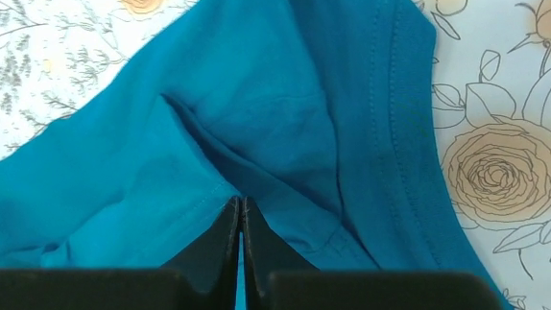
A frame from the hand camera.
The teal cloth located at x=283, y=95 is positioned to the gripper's right.
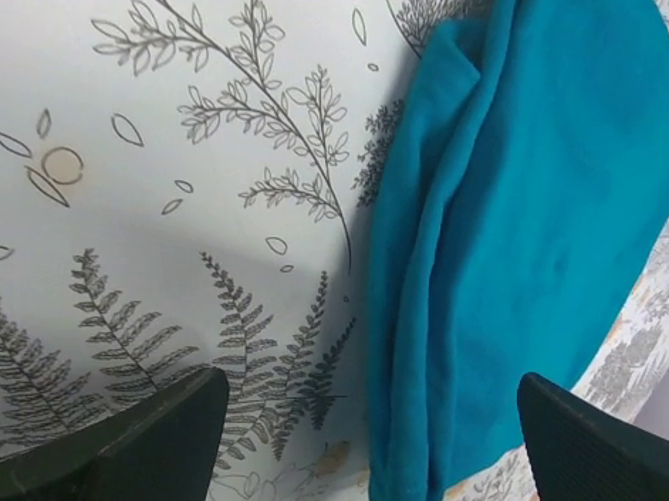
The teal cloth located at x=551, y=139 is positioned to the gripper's right.
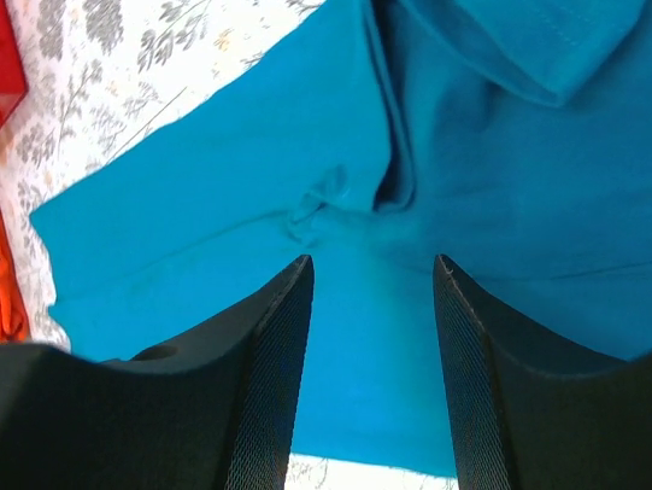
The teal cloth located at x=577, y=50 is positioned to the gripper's right.
